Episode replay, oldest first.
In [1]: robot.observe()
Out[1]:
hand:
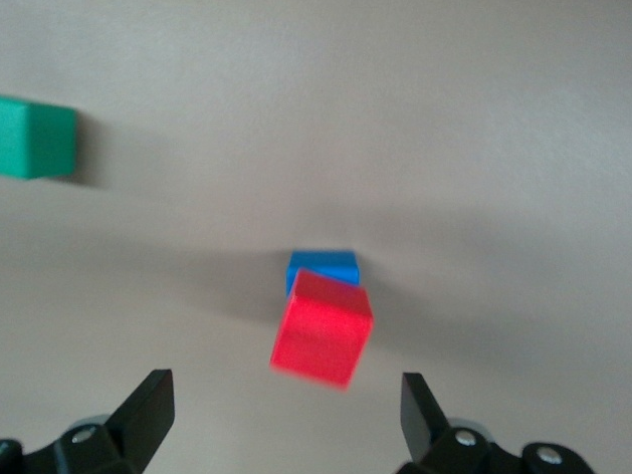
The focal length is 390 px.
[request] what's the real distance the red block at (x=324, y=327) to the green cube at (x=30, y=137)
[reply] 22.4cm.
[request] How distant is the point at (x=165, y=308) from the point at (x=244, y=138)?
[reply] 15.6cm.
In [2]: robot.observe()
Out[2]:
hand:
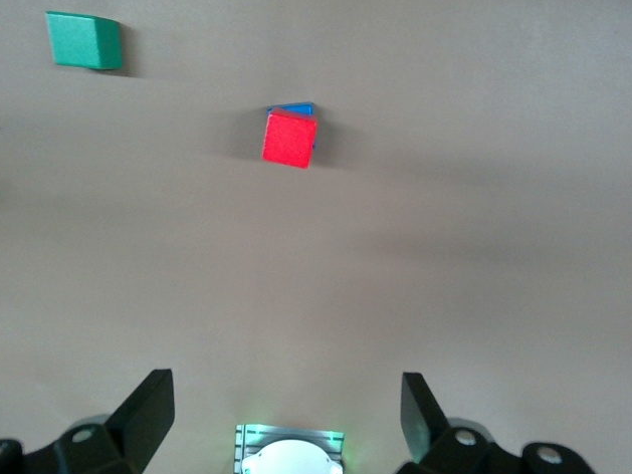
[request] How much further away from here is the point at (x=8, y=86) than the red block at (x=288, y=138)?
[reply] 7.0cm.
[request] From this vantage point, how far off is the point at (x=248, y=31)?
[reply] 44.2cm.
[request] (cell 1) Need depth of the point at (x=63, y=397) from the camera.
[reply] 34.7cm.
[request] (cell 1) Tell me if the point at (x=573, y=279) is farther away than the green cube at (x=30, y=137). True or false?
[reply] True.
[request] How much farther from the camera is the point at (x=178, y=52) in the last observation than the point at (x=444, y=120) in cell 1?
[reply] 16.7cm.
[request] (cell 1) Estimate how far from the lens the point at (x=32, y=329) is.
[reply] 33.1cm.
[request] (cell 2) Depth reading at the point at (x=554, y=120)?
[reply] 47.9cm.
